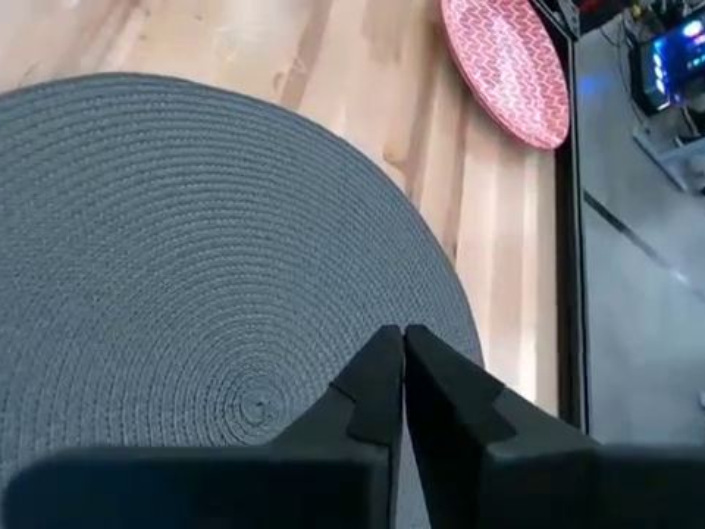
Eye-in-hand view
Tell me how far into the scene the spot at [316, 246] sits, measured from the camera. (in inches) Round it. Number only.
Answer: 11
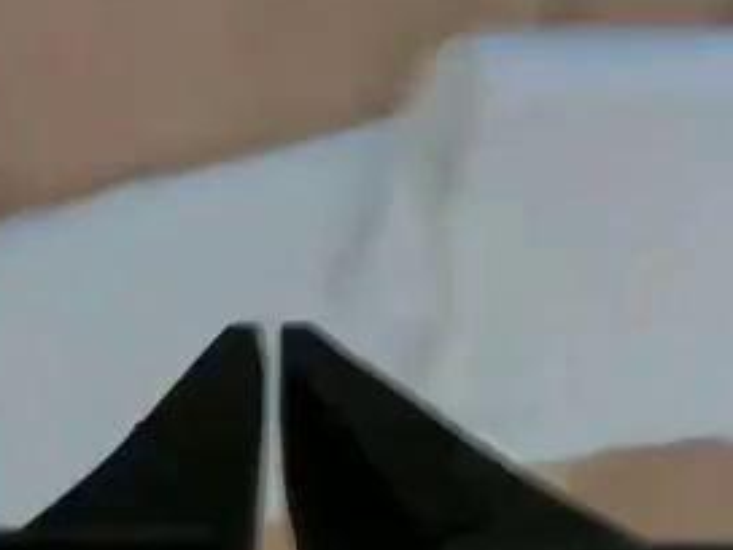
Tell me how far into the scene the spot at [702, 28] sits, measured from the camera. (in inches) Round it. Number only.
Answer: 10
